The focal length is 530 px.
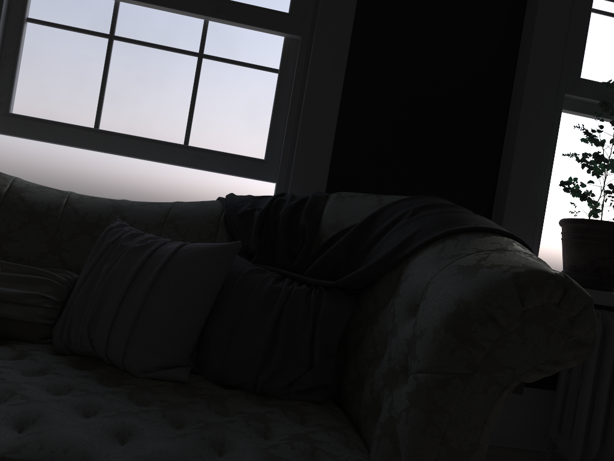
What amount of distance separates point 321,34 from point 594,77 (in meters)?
1.49

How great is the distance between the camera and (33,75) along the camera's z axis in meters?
2.52

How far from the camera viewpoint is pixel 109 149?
8.35 feet

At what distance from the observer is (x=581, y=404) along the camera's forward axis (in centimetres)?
255

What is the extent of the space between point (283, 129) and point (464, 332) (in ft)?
5.81

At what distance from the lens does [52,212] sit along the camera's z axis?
6.44ft

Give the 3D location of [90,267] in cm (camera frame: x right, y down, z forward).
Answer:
(-70, 8, 172)

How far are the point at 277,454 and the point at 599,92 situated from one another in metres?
2.62

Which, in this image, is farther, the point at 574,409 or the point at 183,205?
the point at 574,409

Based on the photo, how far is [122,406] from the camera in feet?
4.19

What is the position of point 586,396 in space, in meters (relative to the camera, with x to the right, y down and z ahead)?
(1.33, 0.74, 2.54)

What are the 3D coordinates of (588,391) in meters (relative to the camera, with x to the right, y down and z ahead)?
(1.34, 0.71, 2.54)

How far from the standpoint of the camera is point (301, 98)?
2624 millimetres

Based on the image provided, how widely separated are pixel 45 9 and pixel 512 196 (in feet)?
8.07

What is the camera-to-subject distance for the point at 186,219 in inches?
79.6

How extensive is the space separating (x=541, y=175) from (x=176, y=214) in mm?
1867

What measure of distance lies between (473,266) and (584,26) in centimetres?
224

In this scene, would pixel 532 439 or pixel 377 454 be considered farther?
pixel 532 439

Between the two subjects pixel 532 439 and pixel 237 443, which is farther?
pixel 532 439

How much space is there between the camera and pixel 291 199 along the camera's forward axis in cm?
203

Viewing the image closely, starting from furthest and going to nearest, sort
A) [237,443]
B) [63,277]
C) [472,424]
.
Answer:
[63,277] > [237,443] > [472,424]

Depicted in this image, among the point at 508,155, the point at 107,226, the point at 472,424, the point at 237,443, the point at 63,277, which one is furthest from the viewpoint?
the point at 508,155

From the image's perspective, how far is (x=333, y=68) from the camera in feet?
8.51
